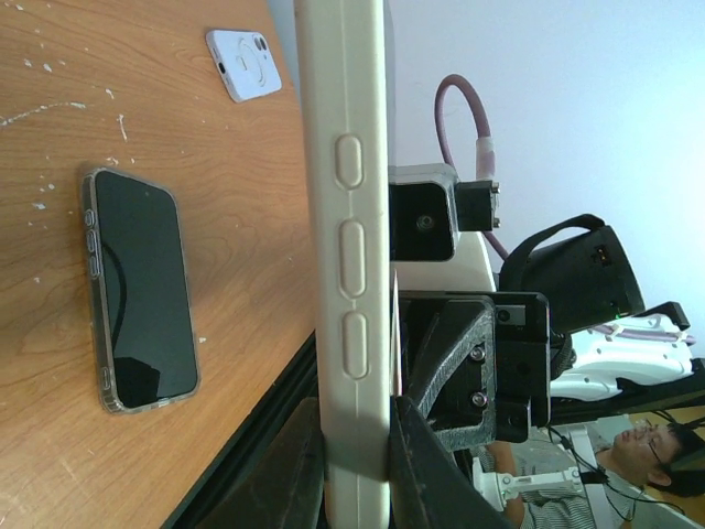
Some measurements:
Q1. Would you say the spot at pixel [693, 143] is behind the spot at pixel [404, 422], depth-wise, from the camera's view?
A1. Yes

Q2. Please report the distance between the lens and the spot at pixel [179, 203]. A rough figure will do. Tell me briefly.
A2. Maybe 346mm.

Q3. Give me the depth of the spot at pixel [284, 270]. A rough figure will do. Tell me briefly.
A3. About 503mm from the camera.

Q4. Estimate the distance that separates the spot at pixel [148, 407] and the spot at pixel [95, 336]. A rough figure will do. Tell me briefly.
A4. 52mm or so.

Q5. What is the distance between the camera and the spot at pixel [678, 347]? A rough figure will do. Tell me briefly.
A5. Roughly 412mm.

Q6. If I'm looking through this camera, how far away is the spot at pixel [148, 407]? A rough figure will do. Tell me briefly.
A6. The spot at pixel [148, 407] sits about 256mm away.

Q7. Please tell me the depth of the spot at pixel [95, 336] as seen from the camera. A rough figure will do. Tell me briefly.
A7. Roughly 242mm from the viewpoint.

